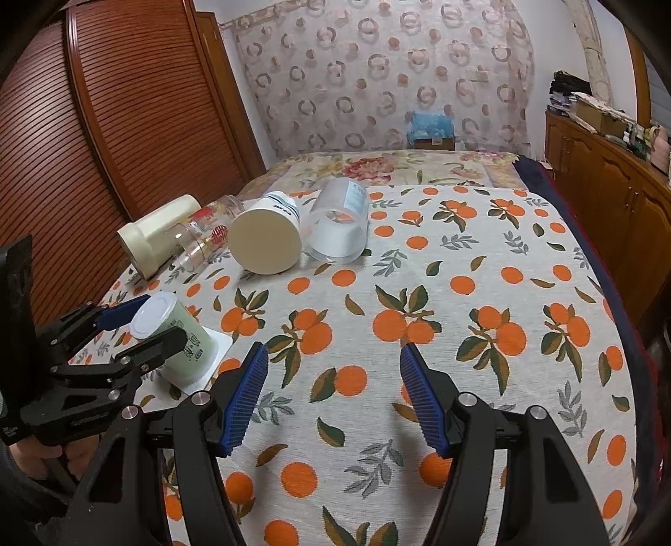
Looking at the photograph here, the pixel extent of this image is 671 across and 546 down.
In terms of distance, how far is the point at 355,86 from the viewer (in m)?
1.568

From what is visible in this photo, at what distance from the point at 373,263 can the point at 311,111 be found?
2128 mm

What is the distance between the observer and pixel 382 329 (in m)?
0.180

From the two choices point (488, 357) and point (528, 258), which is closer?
point (488, 357)

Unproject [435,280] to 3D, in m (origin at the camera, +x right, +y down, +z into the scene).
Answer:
(0.084, -0.003, 0.201)

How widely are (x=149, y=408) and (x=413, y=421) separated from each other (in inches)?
8.43

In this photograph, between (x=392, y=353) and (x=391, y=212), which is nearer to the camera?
(x=392, y=353)

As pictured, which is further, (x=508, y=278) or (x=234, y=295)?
(x=234, y=295)

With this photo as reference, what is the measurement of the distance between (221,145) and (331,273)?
1.278 metres

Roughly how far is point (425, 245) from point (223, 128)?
1357 mm

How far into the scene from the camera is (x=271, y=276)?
0.254m

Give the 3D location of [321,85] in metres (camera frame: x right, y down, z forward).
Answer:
(-0.100, -1.579, 1.616)

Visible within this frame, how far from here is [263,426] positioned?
0.474 ft

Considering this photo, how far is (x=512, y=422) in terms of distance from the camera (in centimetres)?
6.2

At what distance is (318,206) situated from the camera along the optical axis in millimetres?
228

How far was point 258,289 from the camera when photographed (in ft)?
0.801

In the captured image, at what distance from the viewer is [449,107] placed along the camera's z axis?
146.8 centimetres
